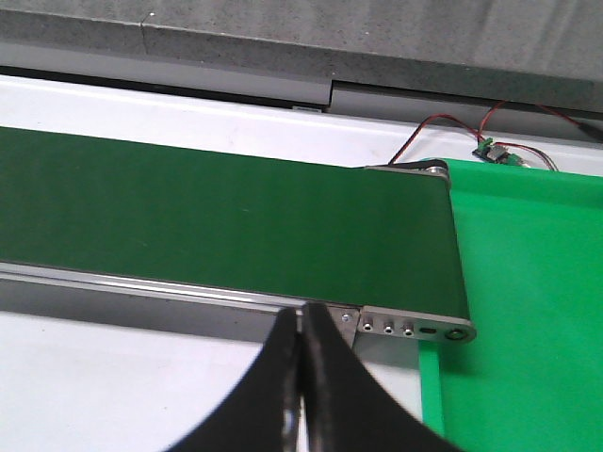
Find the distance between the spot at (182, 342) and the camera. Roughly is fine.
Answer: 0.37 m
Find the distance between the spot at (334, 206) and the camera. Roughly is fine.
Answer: 0.39 m
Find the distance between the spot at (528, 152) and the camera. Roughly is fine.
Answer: 0.57 m
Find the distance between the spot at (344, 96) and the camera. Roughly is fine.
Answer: 0.59 m
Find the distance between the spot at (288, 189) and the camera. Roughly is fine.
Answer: 0.40 m
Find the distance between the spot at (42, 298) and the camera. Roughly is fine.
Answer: 0.37 m
